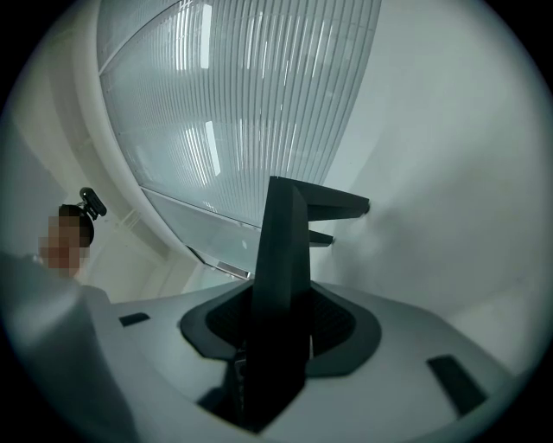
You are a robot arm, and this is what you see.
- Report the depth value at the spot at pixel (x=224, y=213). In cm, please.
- Approximately 79.0cm.
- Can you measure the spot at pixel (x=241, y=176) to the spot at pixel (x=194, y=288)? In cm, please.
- approx 274.3cm
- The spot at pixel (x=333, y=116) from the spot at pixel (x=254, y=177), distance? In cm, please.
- approx 38.0cm
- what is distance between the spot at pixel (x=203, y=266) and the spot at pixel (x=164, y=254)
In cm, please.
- Around 89.6cm, point to point.
